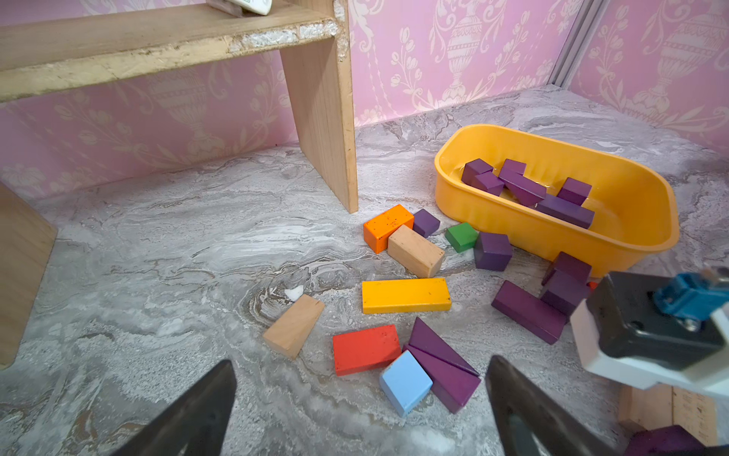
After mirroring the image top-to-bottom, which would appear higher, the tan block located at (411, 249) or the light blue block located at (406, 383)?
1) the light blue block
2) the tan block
1
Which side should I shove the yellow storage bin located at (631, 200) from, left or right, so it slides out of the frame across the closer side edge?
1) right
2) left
2
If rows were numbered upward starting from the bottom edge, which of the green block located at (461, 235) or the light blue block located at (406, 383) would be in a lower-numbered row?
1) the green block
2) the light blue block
2
